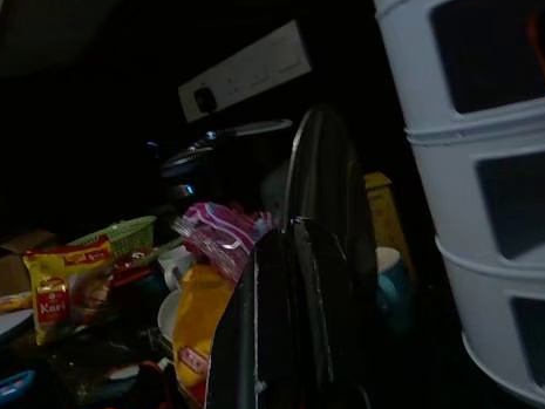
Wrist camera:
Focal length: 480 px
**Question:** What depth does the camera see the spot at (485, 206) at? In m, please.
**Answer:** 0.311 meters

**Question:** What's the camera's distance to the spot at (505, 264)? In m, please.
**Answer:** 0.316 meters

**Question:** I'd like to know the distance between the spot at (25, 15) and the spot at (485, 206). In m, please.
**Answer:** 0.761 meters

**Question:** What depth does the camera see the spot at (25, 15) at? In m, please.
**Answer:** 0.740 meters

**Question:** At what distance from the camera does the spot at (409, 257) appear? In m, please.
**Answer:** 0.555 meters

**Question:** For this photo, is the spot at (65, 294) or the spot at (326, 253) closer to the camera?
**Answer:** The spot at (326, 253)

